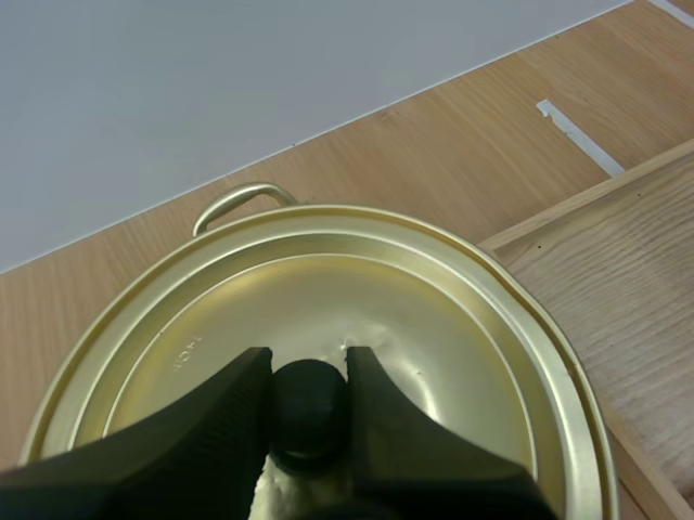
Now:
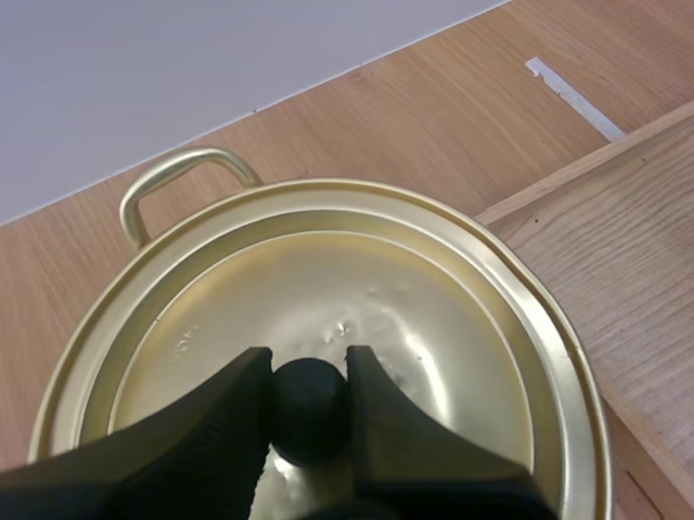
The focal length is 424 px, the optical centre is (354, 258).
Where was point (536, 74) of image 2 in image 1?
[545, 114]
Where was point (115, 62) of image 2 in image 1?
[176, 101]
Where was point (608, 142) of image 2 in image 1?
[609, 177]
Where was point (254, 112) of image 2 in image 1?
[294, 146]
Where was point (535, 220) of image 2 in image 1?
[538, 246]
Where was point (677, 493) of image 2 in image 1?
[650, 486]
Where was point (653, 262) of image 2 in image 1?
[643, 286]
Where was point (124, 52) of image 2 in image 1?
[184, 92]
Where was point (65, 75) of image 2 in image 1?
[135, 112]
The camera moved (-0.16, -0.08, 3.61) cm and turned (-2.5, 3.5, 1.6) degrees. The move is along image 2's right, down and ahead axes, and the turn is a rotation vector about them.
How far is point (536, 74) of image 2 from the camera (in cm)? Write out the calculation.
Same point in image 1: (545, 114)
Lens distortion: small
Without the rotation = (545, 114) rotated by (2.5, -3.5, -1.6) degrees = (513, 92)
Shift in x = 513 - 536 = -23 px
Pixels from centre = 513 - 354 = 159 px
Depth = (focal length * move right - pixels from centre * move ahead) / shift = (424 * (-0.16) - 159 * 3.61) / (-23) = (-67.84 - 573.99) / (-23) = -641.83 / (-23) = 27.9 cm
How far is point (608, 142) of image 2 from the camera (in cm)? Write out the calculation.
Same point in image 1: (609, 177)
Lens distortion: small
Without the rotation = (609, 177) rotated by (2.5, -3.5, -1.6) degrees = (575, 154)
Shift in x = 575 - 608 = -33 px
Pixels from centre = 575 - 354 = 221 px
Depth = (focal length * move right - pixels from centre * move ahead) / shift = (424 * (-0.16) - 221 * 3.61) / (-33) = (-67.84 - 797.81) / (-33) = -865.65 / (-33) = 26.2 cm
